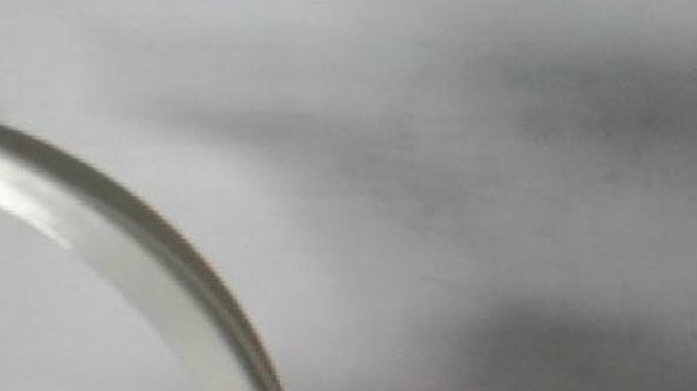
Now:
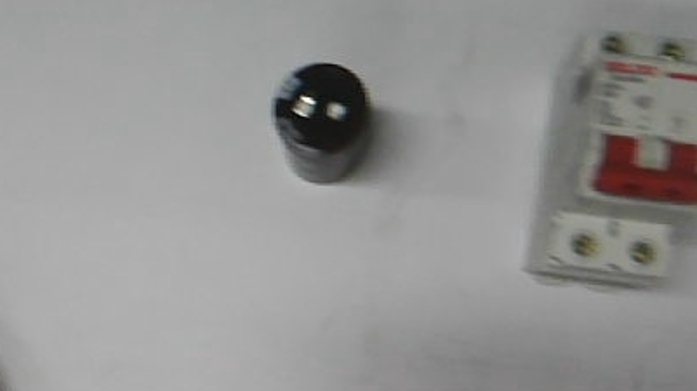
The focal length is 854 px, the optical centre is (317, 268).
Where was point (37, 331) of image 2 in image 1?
out of view
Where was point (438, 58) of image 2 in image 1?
out of view
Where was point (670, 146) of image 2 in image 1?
out of view
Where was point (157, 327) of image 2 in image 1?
out of view
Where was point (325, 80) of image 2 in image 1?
out of view
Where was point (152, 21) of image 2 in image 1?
out of view
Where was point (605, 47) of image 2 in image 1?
out of view
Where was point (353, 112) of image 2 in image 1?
out of view
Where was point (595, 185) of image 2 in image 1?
out of view
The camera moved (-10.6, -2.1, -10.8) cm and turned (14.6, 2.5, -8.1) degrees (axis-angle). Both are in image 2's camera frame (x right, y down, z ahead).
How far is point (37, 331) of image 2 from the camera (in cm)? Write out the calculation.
Same point in image 1: out of view, so can't triangulate
Depth by eye ≈ 30.5 cm
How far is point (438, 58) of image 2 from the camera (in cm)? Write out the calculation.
Same point in image 1: out of view, so can't triangulate
Depth by eye ≈ 31.0 cm
